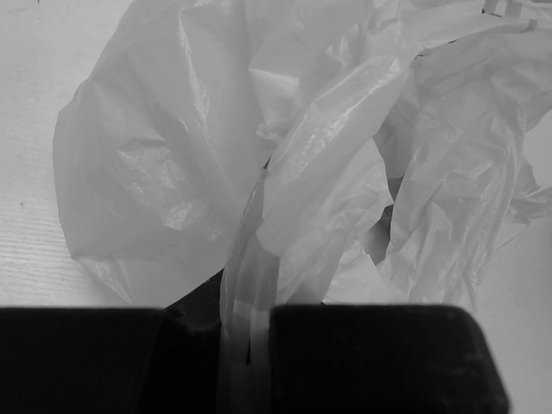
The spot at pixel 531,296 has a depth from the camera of 40cm.
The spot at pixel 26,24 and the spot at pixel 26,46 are 2cm apart.
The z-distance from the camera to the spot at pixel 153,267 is 21cm.
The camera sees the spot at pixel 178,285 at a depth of 21cm.
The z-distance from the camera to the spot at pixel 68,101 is 24cm.
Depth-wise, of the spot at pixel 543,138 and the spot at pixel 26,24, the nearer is the spot at pixel 26,24.
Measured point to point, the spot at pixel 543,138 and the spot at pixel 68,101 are 63cm apart.
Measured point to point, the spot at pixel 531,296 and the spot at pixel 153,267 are 43cm apart.
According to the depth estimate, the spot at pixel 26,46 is 24cm from the camera.
